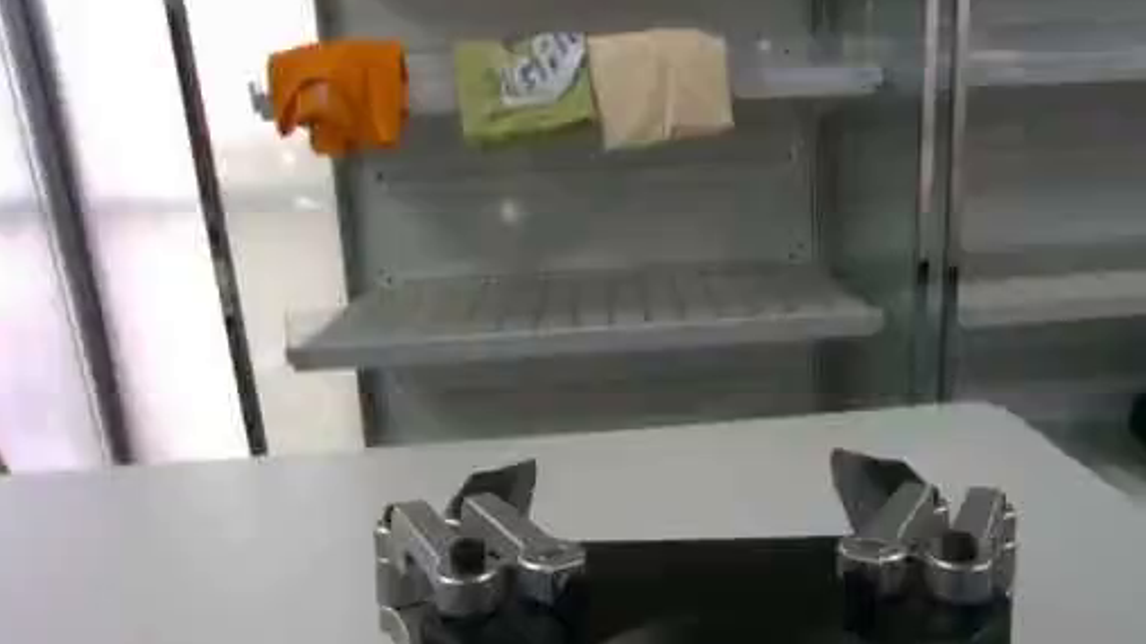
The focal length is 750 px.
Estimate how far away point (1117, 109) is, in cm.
146.4
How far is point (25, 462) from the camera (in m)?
1.774
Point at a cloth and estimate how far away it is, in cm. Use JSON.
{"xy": [337, 82], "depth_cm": 101.2}
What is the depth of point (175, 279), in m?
1.677
